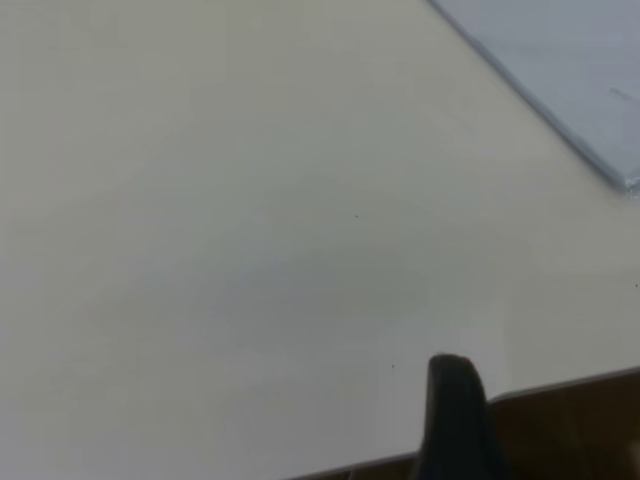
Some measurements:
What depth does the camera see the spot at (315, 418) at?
0.461 m

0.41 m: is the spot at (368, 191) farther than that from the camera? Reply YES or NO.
YES

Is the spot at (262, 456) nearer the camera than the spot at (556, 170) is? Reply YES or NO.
YES

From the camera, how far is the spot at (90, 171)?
0.556 m

